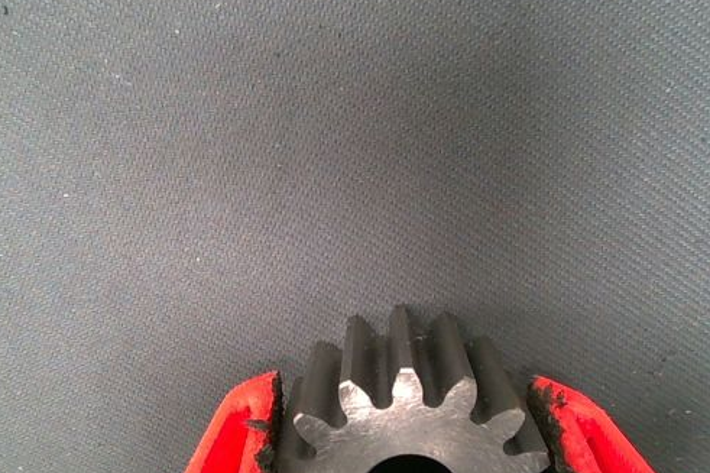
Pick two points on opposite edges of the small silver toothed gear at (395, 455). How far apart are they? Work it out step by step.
True size ≈ 3.7 cm
Edges: (278, 455), (547, 455)
Size in the image = 547 - 278 = 269 px
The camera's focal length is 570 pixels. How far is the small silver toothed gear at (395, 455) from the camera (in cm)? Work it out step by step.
Distance = focal length · true size / size in the image = 570 · 3.7 / 269 = 7.8 cm
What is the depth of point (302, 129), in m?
0.094
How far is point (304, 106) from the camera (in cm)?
9.3
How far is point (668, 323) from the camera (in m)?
0.101
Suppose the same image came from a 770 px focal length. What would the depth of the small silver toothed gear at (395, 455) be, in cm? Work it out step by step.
Distance = focal length · true size / size in the image = 770 · 3.7 / 269 = 10.6 cm
